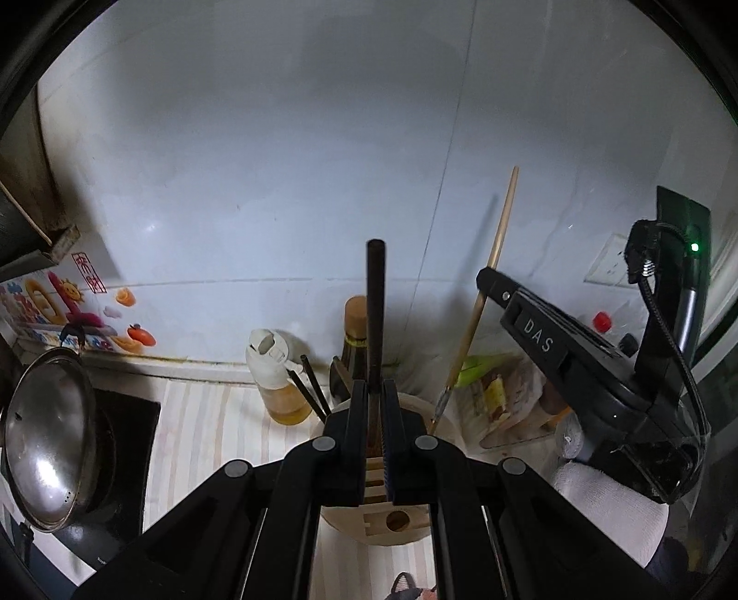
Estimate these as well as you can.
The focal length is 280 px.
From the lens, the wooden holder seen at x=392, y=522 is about 18.3cm away.
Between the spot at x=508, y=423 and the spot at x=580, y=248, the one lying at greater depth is the spot at x=508, y=423.
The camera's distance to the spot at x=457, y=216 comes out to 25.4cm.
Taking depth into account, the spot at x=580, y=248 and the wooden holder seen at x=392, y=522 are 37.2cm apart.
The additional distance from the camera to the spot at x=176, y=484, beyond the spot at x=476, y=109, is 13.8cm.
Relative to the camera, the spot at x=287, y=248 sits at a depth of 27.1cm.
